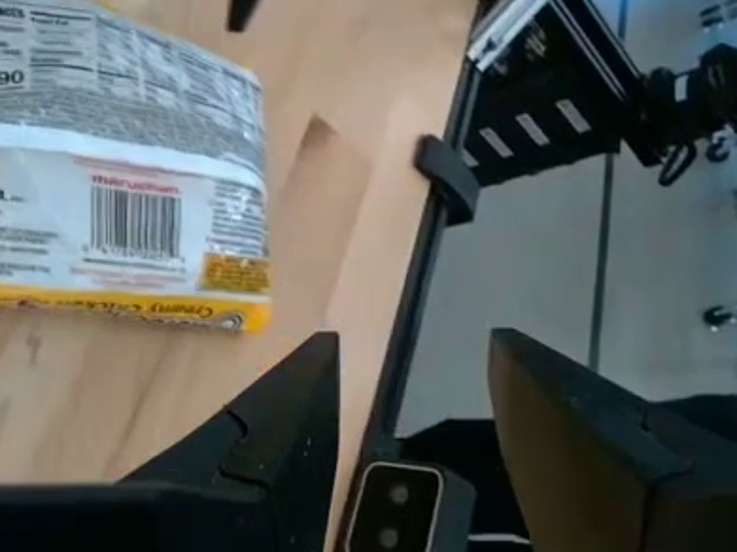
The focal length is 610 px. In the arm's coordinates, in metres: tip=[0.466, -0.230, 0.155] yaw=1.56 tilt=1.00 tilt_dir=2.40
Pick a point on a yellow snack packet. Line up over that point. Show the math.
Yellow snack packet: at (59, 191)
Going straight down, the gripper lands at: (70, 398)
Gap right in the picture: about -0.025 m
Gap up in the picture: about 0.059 m
Picture right, in the arm's axes = (cos(yaw), sin(yaw)) = (cos(1.56), sin(1.56)) = (0.011, 1.000)
Picture up, in the arm's axes = (-sin(yaw), cos(yaw)) = (-1.000, 0.011)
Move = gap right * picture right + gap up * picture up = -0.025 * (0.011, 1.000) + 0.059 * (-1.000, 0.011) = (-0.059, -0.024) m
New position = tip + move = (0.466, -0.230) + (-0.059, -0.024) = (0.407, -0.254) m
Distance to move = sqrt((-0.059)^2 + (-0.024)^2) = 0.064 m
Lined up before moving (within 0.02 m)? 0.064 >= 0.02, so no
